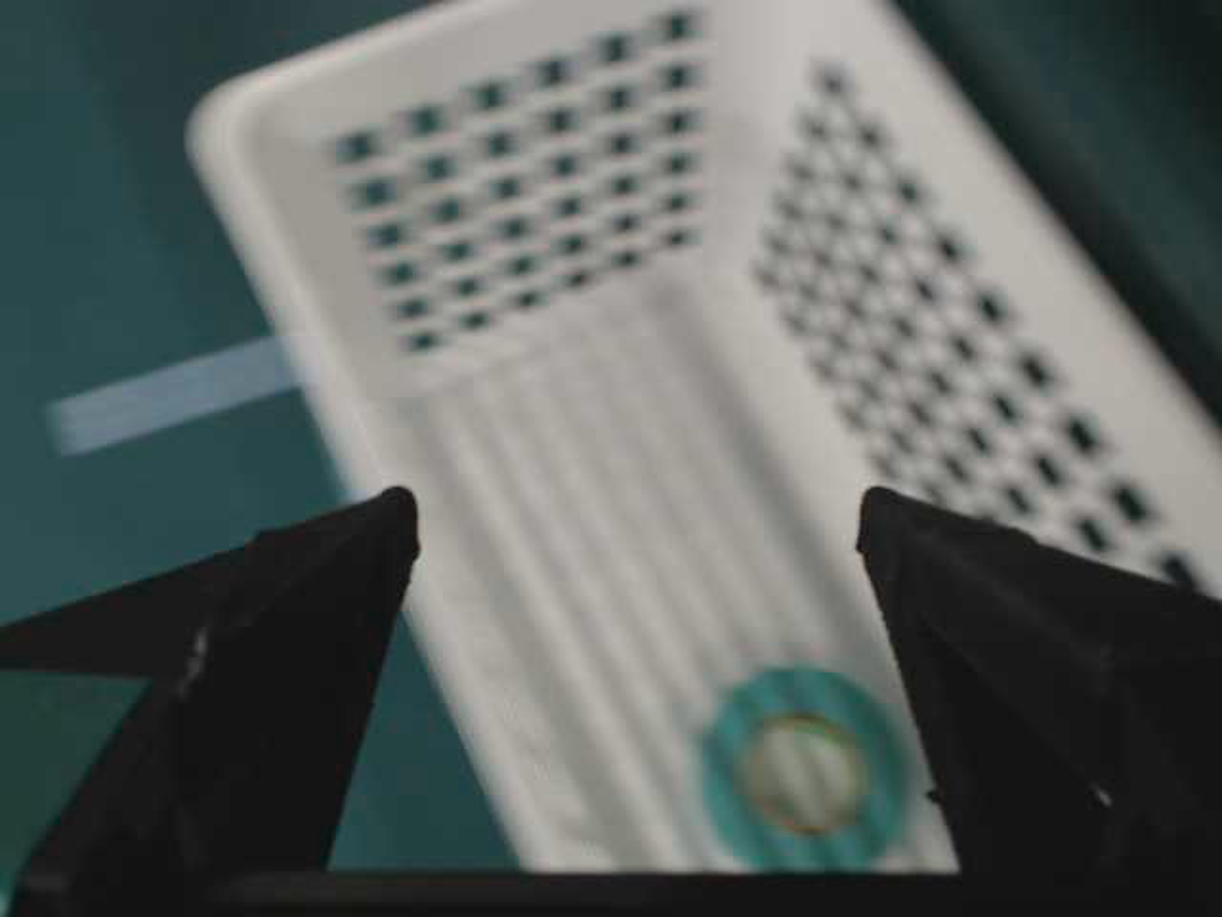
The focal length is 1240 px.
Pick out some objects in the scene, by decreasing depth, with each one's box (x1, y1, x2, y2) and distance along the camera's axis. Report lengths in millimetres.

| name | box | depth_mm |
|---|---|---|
| white plastic basket | [189, 0, 1222, 869] | 364 |
| teal tape roll | [701, 669, 907, 871] | 301 |

